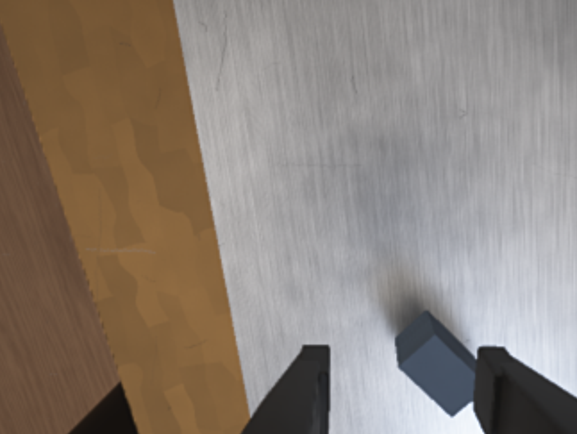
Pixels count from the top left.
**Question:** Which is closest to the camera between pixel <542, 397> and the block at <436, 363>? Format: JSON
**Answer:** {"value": "pixel <542, 397>"}

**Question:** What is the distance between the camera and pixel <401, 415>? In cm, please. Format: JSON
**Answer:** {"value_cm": 23.1}

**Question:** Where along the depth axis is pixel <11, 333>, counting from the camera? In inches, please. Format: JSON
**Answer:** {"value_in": 43.7}

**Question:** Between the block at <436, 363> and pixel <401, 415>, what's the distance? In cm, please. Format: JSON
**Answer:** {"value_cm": 5.3}

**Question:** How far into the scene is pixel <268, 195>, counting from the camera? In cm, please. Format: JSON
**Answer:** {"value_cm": 22.3}

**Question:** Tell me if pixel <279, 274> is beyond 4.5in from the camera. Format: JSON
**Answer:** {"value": true}

